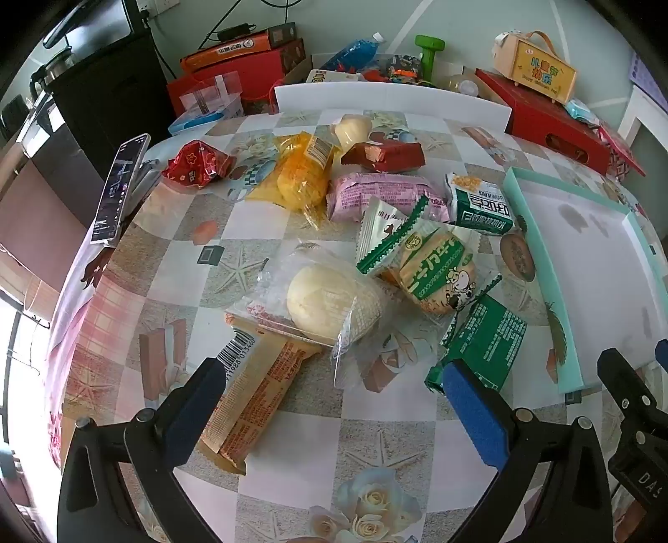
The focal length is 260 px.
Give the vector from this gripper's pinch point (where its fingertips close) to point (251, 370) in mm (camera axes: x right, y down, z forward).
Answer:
(-43, 10, -2)

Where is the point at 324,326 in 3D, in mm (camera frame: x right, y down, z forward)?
(-5, 21, 139)

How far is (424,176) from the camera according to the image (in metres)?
0.242

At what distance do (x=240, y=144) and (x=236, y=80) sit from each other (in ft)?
0.907

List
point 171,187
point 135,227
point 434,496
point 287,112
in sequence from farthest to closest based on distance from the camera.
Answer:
point 287,112, point 171,187, point 135,227, point 434,496

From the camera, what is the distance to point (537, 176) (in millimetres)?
207

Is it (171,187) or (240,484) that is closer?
(240,484)

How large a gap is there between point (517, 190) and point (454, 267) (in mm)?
150

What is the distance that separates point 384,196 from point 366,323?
3.99 inches

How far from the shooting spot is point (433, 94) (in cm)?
30.1

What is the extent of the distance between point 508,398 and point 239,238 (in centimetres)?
25.3

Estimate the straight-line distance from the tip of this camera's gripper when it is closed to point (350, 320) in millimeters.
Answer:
20

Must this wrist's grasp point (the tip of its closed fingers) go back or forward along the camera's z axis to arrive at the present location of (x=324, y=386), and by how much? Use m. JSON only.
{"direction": "forward", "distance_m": 0.026}

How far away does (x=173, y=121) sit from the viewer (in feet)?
1.492

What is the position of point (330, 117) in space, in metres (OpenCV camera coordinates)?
(-0.004, -0.243, 0.310)

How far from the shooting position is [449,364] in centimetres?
9.6

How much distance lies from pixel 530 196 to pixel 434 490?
309mm

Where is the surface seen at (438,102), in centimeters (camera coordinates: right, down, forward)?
(17.0, -29.8, 31.0)

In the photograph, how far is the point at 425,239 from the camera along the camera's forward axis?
0.145 meters

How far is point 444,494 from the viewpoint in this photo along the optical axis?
0.114 m

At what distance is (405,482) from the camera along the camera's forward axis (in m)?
0.122

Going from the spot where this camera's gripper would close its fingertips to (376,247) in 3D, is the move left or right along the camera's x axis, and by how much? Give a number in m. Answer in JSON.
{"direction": "right", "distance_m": 0.027}

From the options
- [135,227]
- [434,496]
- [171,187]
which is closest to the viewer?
[434,496]

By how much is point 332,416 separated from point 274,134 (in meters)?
0.332

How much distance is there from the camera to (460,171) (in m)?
0.245

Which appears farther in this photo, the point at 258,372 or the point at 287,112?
the point at 287,112
